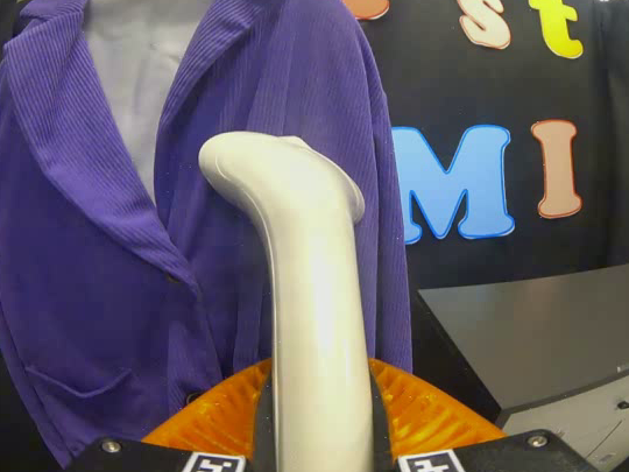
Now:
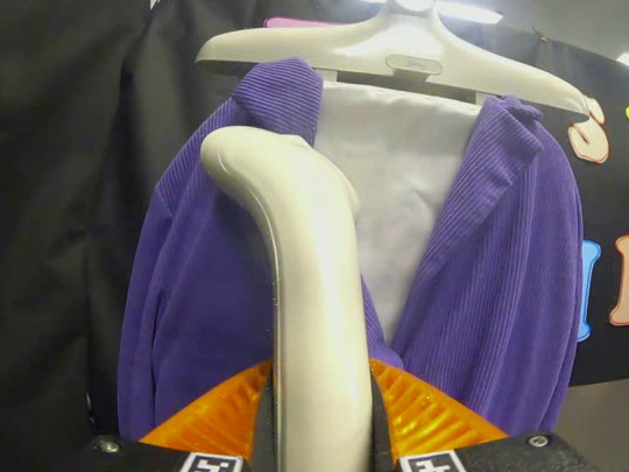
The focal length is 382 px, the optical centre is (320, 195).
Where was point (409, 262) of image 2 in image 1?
[157, 119]
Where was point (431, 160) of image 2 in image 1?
[184, 26]
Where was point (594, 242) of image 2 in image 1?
[501, 127]
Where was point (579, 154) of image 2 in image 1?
[473, 40]
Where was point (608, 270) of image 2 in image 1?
[525, 158]
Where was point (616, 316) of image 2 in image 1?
[545, 207]
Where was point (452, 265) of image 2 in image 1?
[195, 112]
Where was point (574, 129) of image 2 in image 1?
[467, 18]
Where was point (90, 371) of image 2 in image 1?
hidden
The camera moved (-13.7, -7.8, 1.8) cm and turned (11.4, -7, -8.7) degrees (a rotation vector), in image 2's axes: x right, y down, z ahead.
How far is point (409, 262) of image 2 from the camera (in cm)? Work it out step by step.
Same point in image 1: (157, 119)
Lens distortion: too large to triangulate
Estimated depth: about 25.8 cm
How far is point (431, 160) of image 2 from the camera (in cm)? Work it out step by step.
Same point in image 1: (184, 26)
Lens distortion: too large to triangulate
Estimated depth: about 27.3 cm
